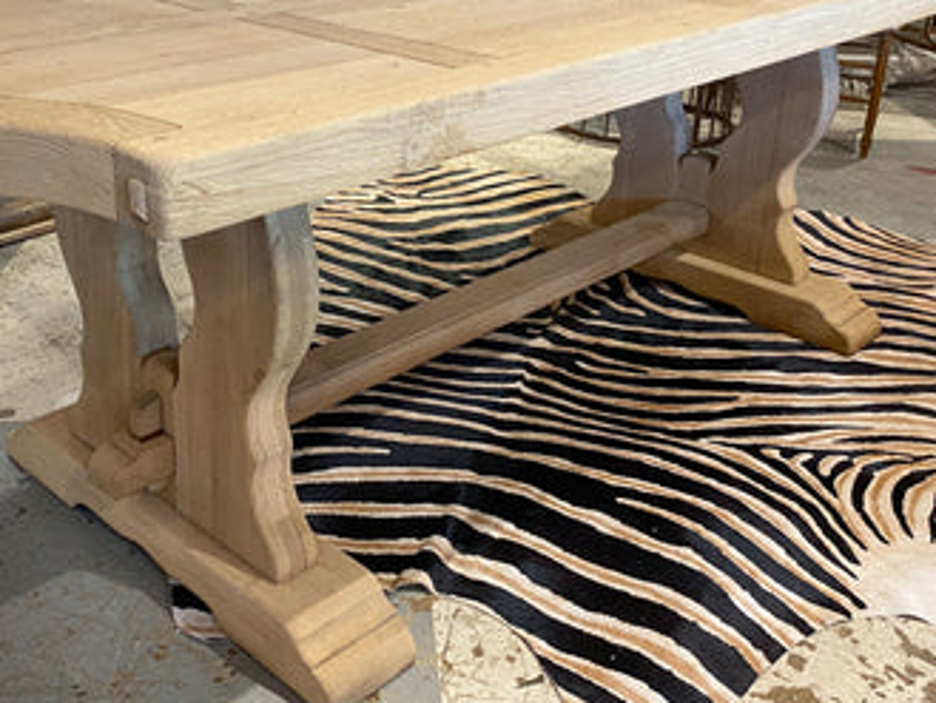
<question>Estimate the distance between the camera and the point at (499, 610).
1: 7.67 metres
2: 4.12 metres
3: 2.21 metres</question>
<answer>3</answer>
<question>Give me the range from the camera to the carved table leg located at (214, 448).
1: 3.56 metres
2: 2.12 metres</question>
<answer>2</answer>
<question>What's the camera depth reading for the table foot located at (246, 604)?
1: 2.09 metres
2: 0.27 metres
3: 1.06 metres
4: 0.53 metres</question>
<answer>1</answer>
<question>Can you tell how far the point at (615, 89) is from the camera?
1: 3.79 metres
2: 1.91 metres
3: 0.96 metres</question>
<answer>2</answer>
<question>Compute the depth of the point at (718, 613) in camera coordinates.
1: 3.97 metres
2: 1.20 metres
3: 2.18 metres
4: 7.21 metres</question>
<answer>3</answer>
<question>Tell me if the point at (231, 308) is beyond 3 metres from the camera.
1: No
2: Yes</question>
<answer>1</answer>
